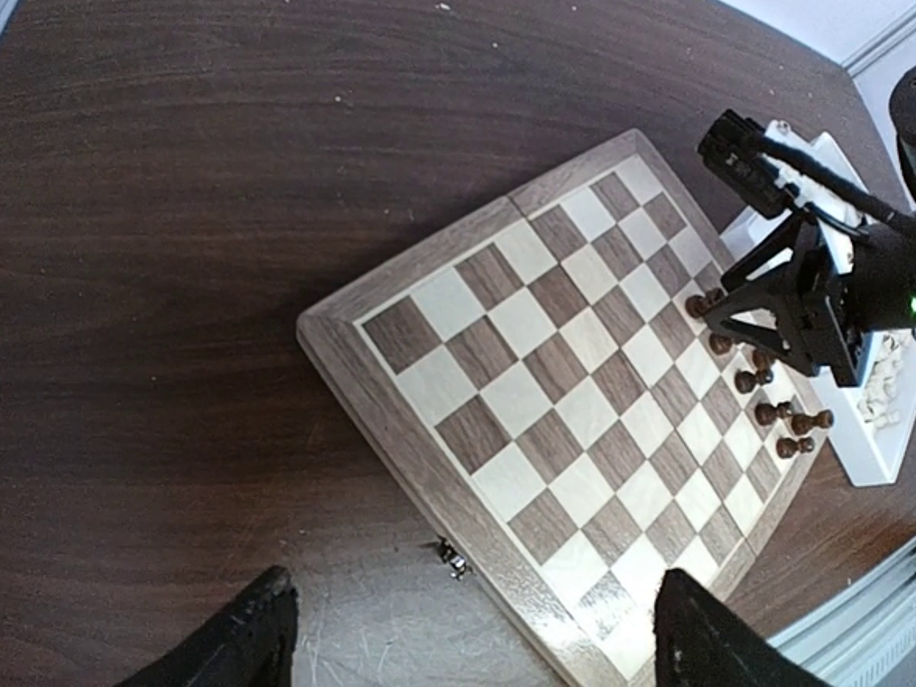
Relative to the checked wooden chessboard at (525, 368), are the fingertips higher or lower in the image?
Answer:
Lower.
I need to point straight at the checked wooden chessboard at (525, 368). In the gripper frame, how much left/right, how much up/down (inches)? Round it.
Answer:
Right by 1in, then down by 2in.
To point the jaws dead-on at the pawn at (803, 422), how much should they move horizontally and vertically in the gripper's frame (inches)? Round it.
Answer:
Right by 9in, then down by 4in.
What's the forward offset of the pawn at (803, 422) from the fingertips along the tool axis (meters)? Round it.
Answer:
0.21m.
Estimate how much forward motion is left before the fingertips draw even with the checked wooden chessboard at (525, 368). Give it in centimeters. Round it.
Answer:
18cm.
